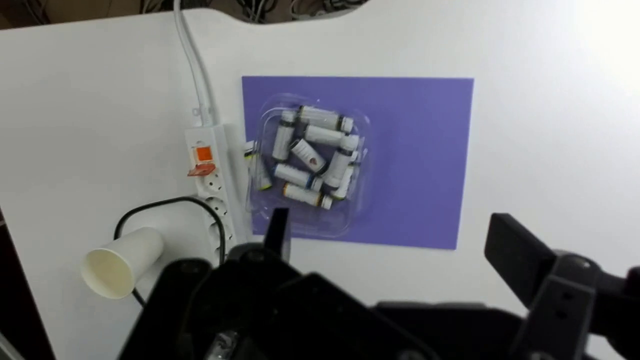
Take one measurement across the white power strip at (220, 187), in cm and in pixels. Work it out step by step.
True size ~ 5.9 cm
Edge pixels: (197, 192), (236, 185)
Size in the image = sqrt((236 - 197)**2 + (192 - 185)**2) = 40 px
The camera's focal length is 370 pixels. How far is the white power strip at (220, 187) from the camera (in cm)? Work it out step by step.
Distance = focal length * true size / size in the image = 370 * 5.9 / 40 = 54.6 cm
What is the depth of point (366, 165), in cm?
55.0
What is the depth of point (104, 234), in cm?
66.7
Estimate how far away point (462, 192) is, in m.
0.543
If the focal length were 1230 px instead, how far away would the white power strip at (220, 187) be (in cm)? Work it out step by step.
Distance = focal length * true size / size in the image = 1230 * 5.9 / 40 = 181.4 cm
